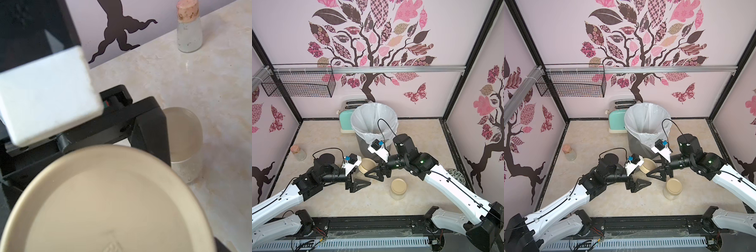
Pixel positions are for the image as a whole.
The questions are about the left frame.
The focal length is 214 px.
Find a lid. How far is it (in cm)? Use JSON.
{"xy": [102, 211], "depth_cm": 8.7}
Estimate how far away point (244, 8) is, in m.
0.589
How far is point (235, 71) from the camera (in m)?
0.486
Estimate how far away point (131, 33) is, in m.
0.696
